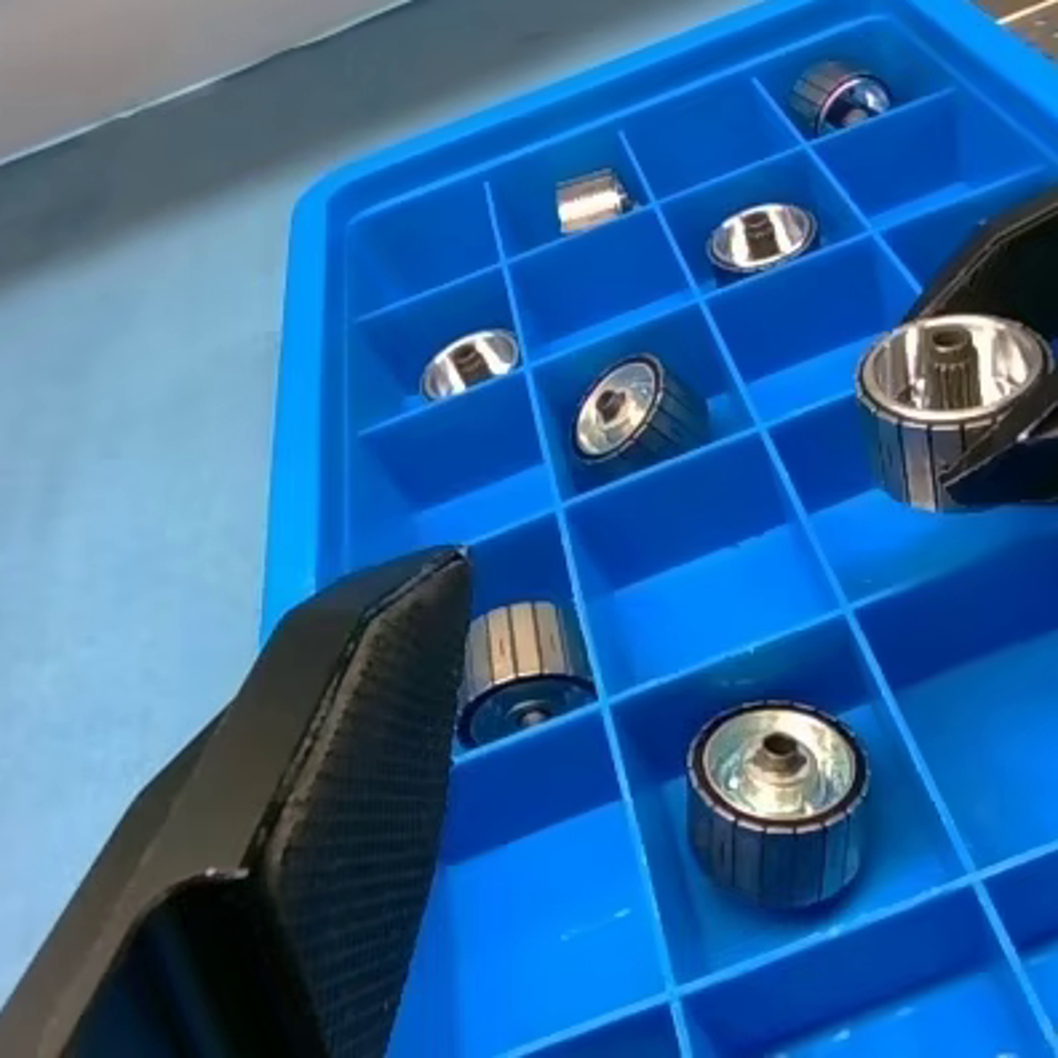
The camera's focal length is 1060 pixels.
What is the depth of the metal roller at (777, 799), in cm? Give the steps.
True size ≈ 3.7 cm
Endpoints: (777, 703), (777, 907)
Size in pixels = 907 - 703 = 204 px
Distance = focal length · true size / size in pixels = 1060 · 3.7 / 204 = 19.2 cm
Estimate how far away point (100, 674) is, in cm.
32.9
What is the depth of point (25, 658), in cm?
34.3
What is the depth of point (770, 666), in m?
0.213
